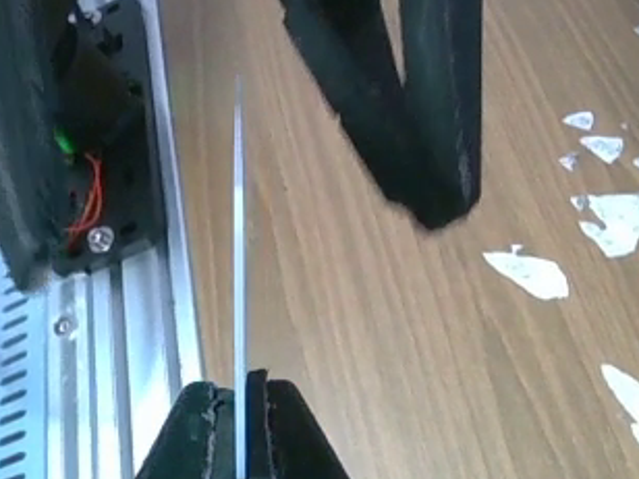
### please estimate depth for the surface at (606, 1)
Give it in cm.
38.2 cm

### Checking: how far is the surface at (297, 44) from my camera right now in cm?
16.4 cm

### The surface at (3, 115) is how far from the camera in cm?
9.2 cm

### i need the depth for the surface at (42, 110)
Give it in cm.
9.4 cm

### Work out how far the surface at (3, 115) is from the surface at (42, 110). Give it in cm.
0.5 cm

